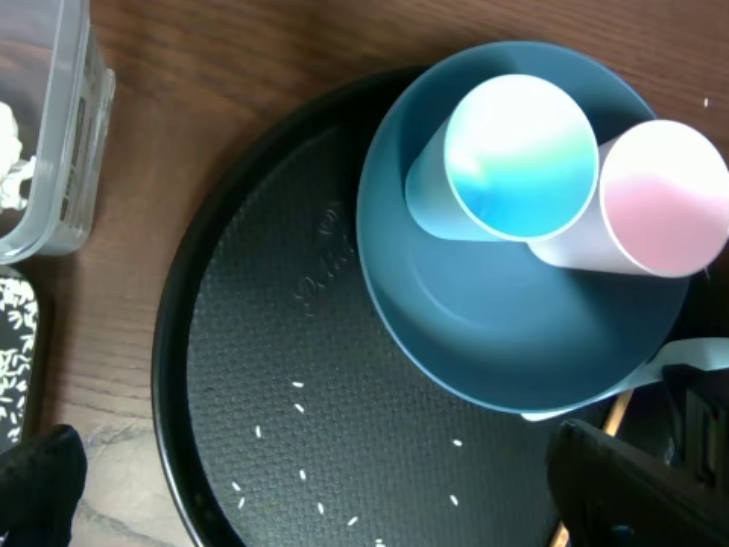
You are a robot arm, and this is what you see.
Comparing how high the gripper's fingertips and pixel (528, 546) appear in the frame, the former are higher.
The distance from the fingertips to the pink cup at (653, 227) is 22.1 centimeters.
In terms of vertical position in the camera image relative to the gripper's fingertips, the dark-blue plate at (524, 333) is further up.
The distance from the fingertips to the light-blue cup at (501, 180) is 21.9 centimeters.
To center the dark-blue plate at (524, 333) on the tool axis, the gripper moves 12.8 centimeters right and 9.4 centimeters down.
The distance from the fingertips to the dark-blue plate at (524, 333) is 24.4 centimeters.
